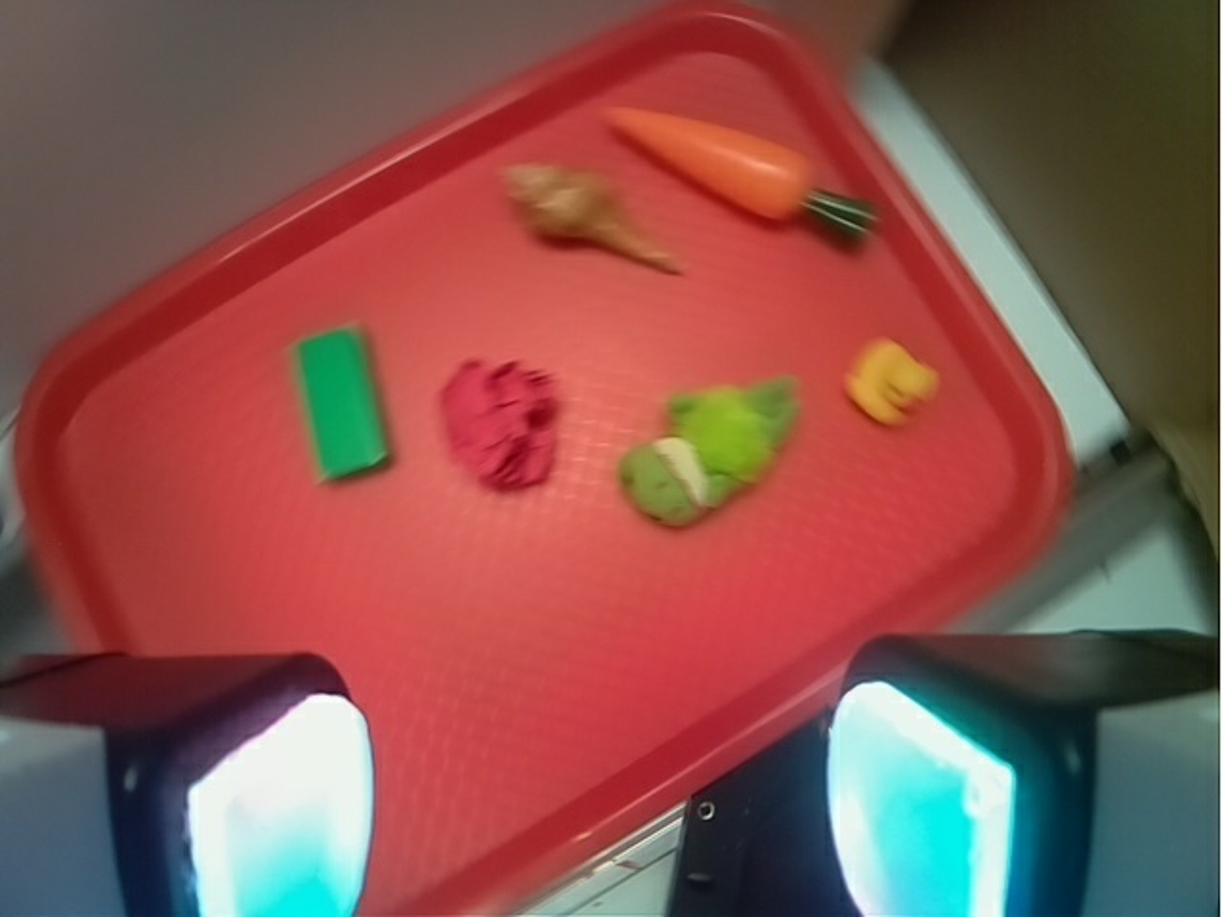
The breadth of the yellow rubber duck is about 30 mm.
To fit around the green block, the fingers should spread 28 mm.
The longest visible dimension of the green plush turtle is 67 mm.
The estimate for the length of the green block is 60 mm.
From the look of it, the yellow rubber duck is 250 mm from the camera.
From the image, the width of the green plush turtle is estimated at 45 mm.
